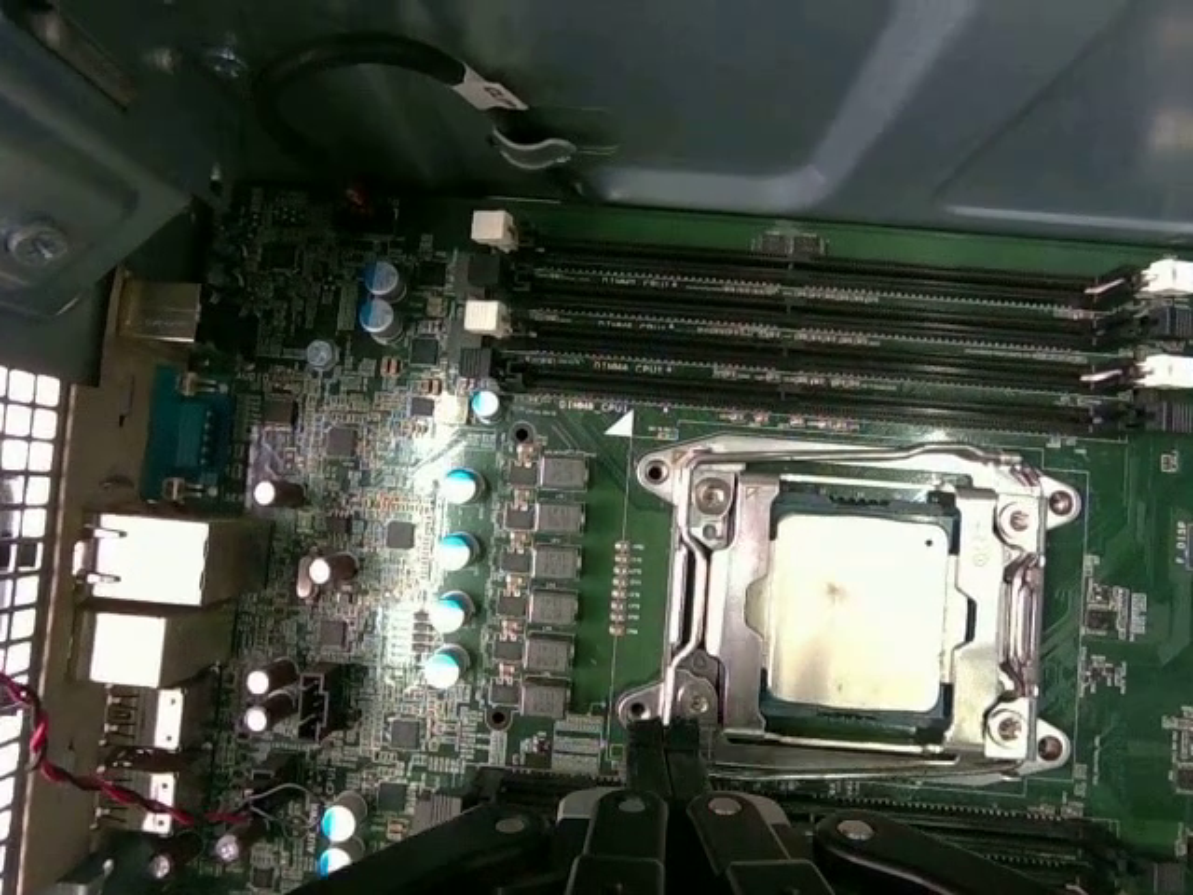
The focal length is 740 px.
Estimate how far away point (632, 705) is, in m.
0.172
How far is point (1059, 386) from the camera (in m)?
0.169
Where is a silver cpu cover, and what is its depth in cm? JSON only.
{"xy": [854, 597], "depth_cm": 16.3}
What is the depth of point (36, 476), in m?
0.136
